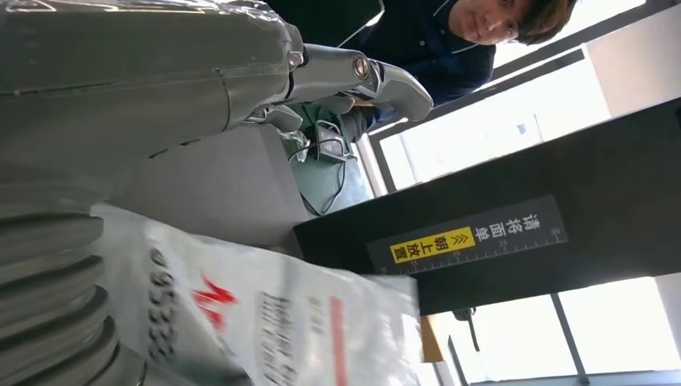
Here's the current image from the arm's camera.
Camera distance of pixel 393,217? Use cm. Format: JSON Answer: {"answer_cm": 38.4}
Distance between pixel 638,161 and pixel 512,226 please
Use cm. Format: JSON Answer: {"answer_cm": 11.7}
I want to know how far pixel 638,161 is from the camera. Use cm. Format: JSON Answer: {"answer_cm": 30.1}
From the camera, how far is pixel 512,226? Use cm. Format: JSON Answer: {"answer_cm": 33.7}
